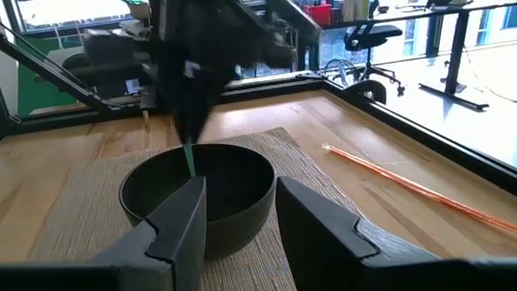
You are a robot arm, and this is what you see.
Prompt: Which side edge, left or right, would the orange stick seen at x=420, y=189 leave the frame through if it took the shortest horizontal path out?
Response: Right.

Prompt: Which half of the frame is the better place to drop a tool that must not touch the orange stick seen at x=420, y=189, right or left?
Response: Left.

